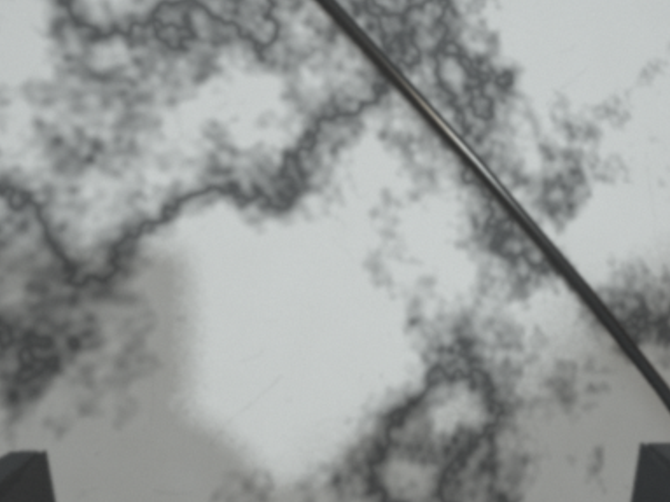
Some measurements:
the spot at pixel (x=298, y=420) → the spot at pixel (x=567, y=221) length (mm): 119
range to the spot at pixel (x=307, y=11) (mm): 177
depth at the spot at pixel (x=397, y=30) (mm): 184
the spot at pixel (x=567, y=221) depth beyond the spot at pixel (x=305, y=305) (mm): 27
more distant of the spot at pixel (x=469, y=179) / the spot at pixel (x=231, y=338): spot at pixel (x=469, y=179)
distance from camera to the spot at pixel (x=298, y=420) (mm): 158
